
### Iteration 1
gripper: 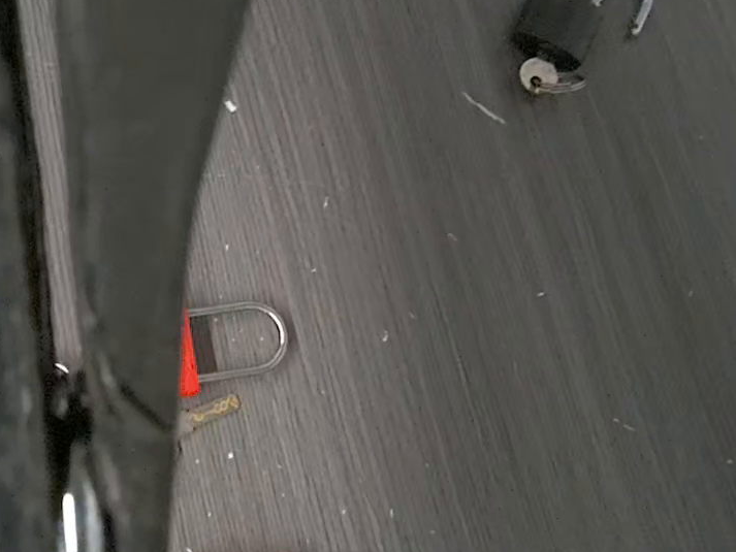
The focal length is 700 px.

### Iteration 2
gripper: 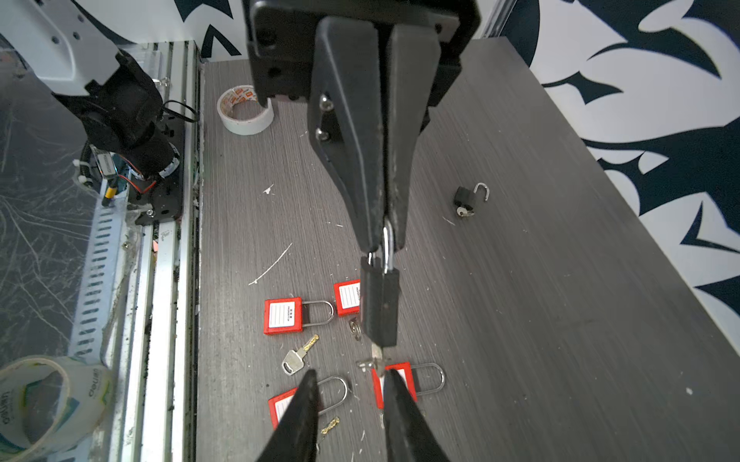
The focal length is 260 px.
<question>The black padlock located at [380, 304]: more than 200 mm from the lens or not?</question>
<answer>no</answer>
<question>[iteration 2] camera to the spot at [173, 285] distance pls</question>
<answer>approximately 350 mm</answer>
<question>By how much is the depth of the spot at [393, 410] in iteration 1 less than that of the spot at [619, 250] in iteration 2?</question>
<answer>90 mm</answer>
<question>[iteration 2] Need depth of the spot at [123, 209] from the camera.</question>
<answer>approximately 380 mm</answer>
